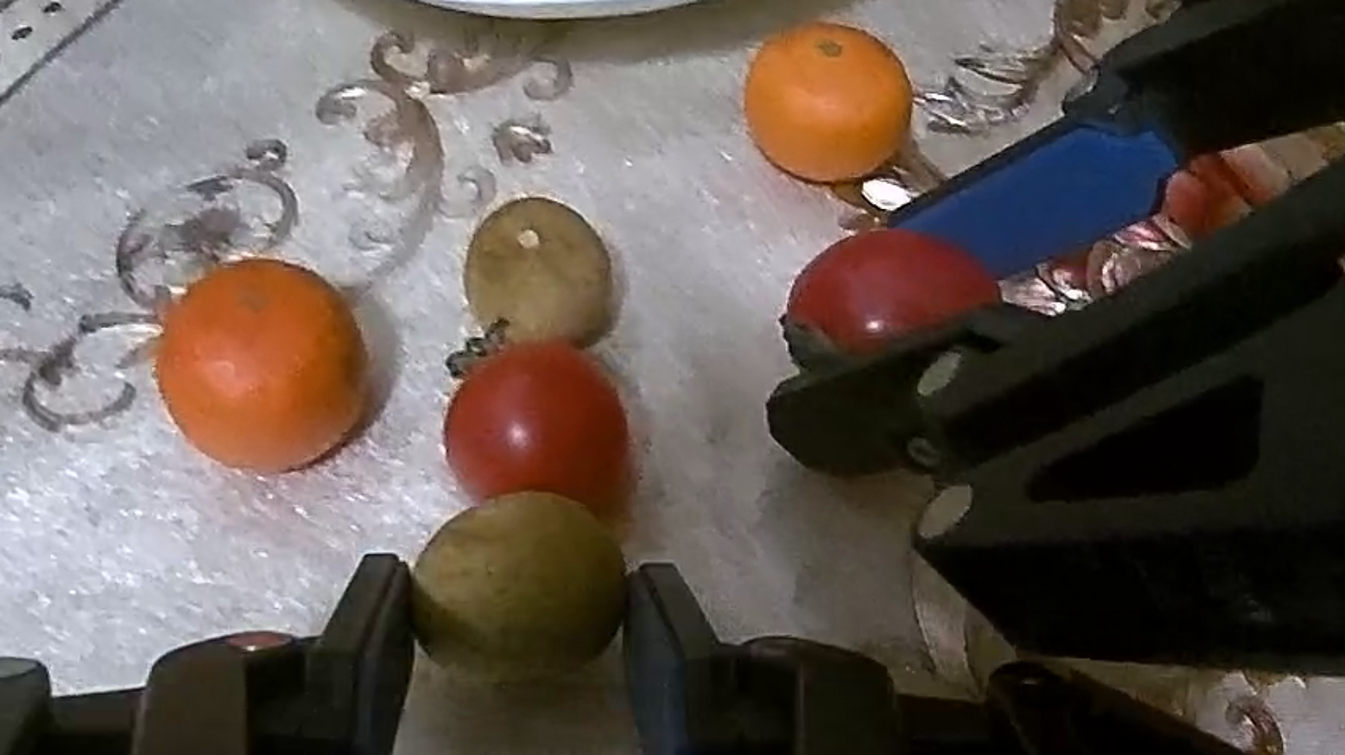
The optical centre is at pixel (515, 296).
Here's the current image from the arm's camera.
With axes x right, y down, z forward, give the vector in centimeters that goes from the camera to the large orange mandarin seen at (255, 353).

(-4.0, 0.6, 17.7)

